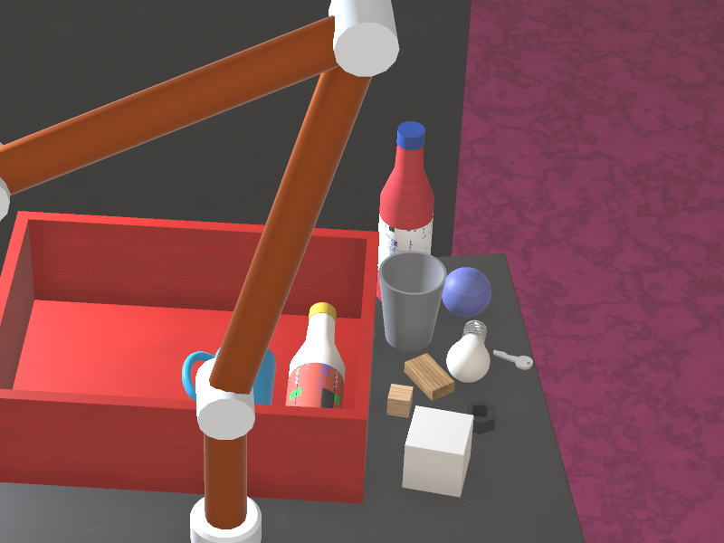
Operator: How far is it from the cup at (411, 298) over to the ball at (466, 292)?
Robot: It comes to 0.10 metres.
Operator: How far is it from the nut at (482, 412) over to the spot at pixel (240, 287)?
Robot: It comes to 0.31 metres.
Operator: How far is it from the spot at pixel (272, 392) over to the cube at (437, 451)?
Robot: It comes to 0.20 metres.
